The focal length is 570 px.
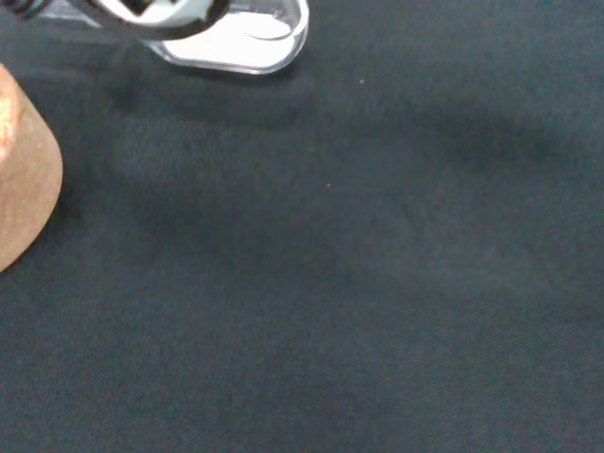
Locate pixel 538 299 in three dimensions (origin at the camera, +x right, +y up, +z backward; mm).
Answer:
(63, -20, -157)

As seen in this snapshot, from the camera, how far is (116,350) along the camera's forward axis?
15.7cm

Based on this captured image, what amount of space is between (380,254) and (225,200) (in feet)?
0.168

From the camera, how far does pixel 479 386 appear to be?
14.6 centimetres

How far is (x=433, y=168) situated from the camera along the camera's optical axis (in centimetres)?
18.1

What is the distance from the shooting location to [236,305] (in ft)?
0.530

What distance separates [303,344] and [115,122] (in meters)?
0.103

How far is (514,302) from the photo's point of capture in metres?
0.157

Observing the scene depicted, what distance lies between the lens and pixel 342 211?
6.88 inches

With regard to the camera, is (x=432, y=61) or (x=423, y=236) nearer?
(x=423, y=236)

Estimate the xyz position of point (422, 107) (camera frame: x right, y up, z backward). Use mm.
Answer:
(39, 40, -193)

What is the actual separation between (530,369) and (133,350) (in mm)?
104

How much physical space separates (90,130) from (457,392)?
143mm

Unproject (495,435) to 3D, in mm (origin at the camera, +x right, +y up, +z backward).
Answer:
(46, -50, -140)

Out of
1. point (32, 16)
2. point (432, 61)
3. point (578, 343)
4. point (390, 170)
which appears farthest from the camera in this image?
point (32, 16)

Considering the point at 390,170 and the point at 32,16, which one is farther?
the point at 32,16

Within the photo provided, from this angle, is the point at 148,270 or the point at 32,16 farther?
the point at 32,16

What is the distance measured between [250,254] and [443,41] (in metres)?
0.106

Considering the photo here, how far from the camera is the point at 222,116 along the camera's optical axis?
19.7 centimetres

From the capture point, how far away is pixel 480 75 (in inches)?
7.83

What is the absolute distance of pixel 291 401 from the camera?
14.7 cm

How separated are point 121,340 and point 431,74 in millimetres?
133

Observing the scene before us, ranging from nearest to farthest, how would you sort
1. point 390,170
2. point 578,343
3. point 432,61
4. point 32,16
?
point 578,343 < point 390,170 < point 432,61 < point 32,16
